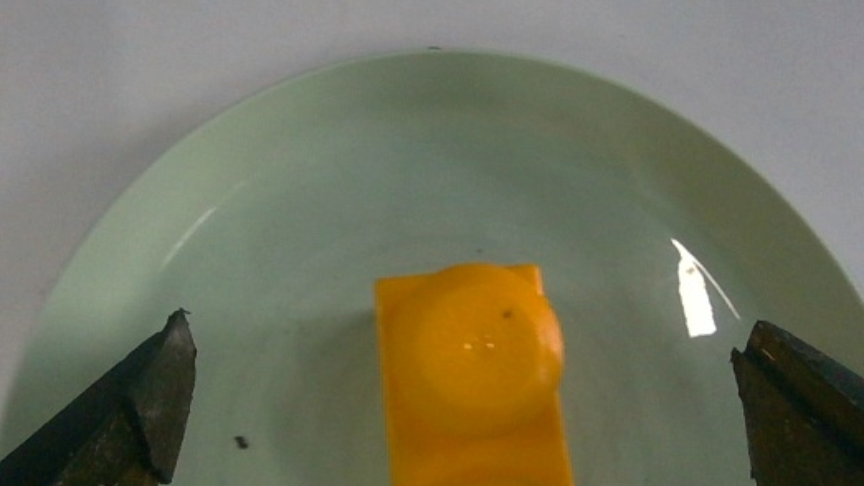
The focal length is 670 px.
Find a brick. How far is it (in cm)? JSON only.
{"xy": [479, 442], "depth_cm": 10.0}
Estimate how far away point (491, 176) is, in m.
0.164
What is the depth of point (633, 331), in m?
0.151
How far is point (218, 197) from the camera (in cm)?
16.0
